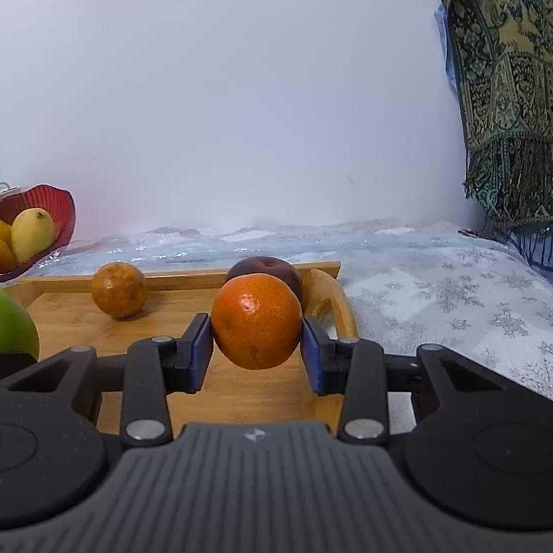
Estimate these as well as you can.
Carrying the orange at [256, 315] to the wooden tray at [64, 311] means a horizontal move to the left in the frame.
Pushing the orange at [256, 315] to the wooden tray at [64, 311] moves it, in depth from the camera, farther
